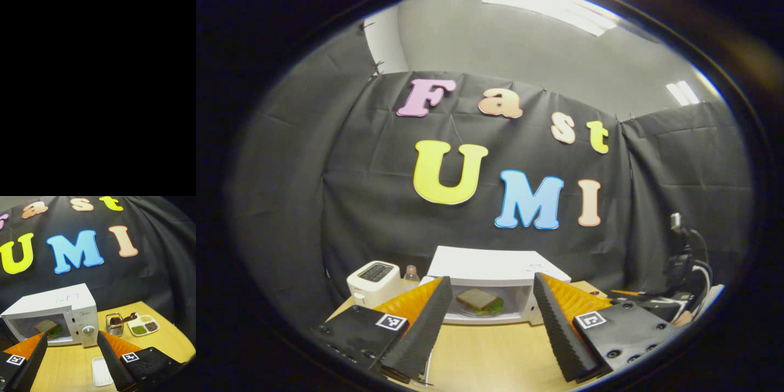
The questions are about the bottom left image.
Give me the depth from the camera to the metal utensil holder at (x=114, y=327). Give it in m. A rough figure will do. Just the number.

0.44

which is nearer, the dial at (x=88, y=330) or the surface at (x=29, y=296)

dial at (x=88, y=330)

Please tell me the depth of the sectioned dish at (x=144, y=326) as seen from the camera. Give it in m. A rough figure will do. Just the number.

0.46

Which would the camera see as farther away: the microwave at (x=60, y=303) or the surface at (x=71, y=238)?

surface at (x=71, y=238)

